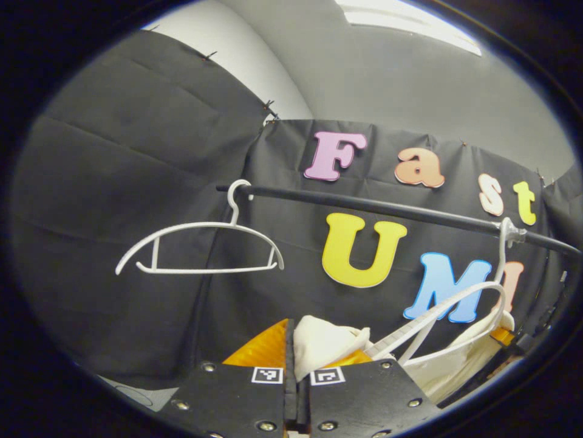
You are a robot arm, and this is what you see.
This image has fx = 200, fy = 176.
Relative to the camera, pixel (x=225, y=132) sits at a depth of 93.0cm.
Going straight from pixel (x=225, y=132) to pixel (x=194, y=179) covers 35.1cm.
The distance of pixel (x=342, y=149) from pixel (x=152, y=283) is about 115.5cm.
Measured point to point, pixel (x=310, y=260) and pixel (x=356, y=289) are 23.0cm apart.
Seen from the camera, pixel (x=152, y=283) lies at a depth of 66.0cm.
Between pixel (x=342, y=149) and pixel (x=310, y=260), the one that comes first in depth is pixel (x=310, y=260).
